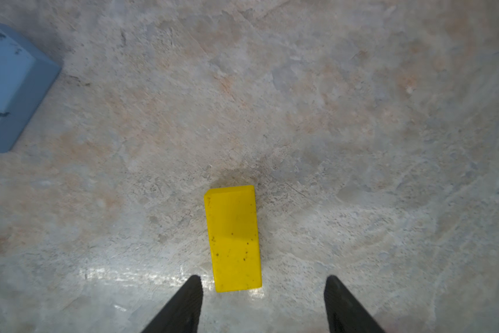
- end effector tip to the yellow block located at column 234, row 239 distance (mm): 37
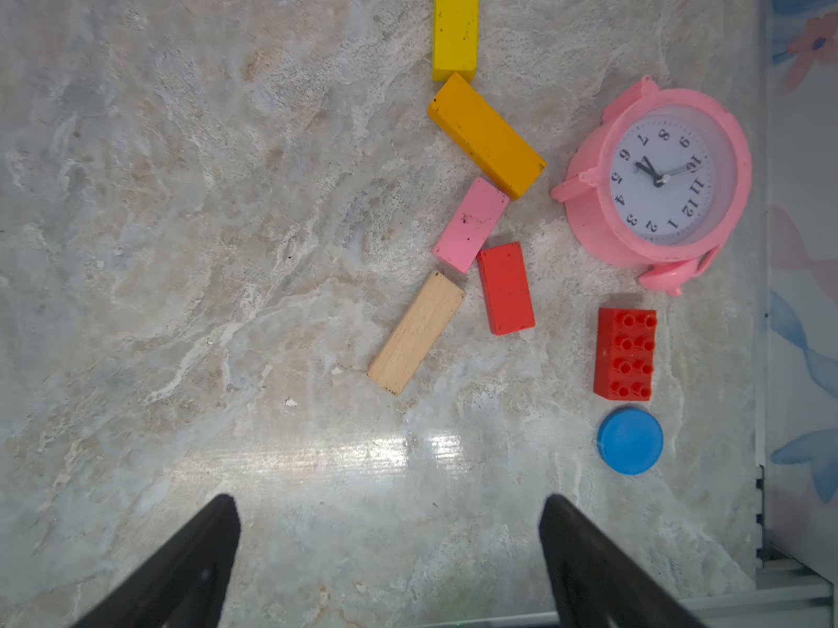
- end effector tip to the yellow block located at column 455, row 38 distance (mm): 286
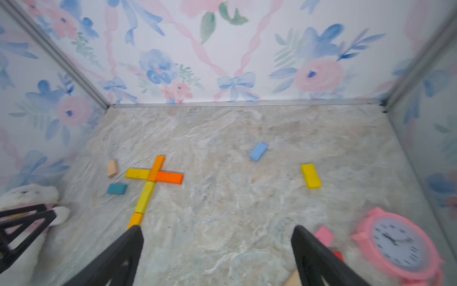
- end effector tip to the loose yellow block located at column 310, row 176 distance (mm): 423
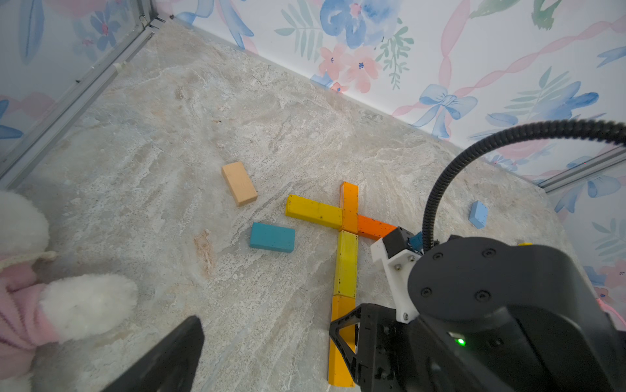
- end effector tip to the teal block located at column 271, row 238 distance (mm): 203
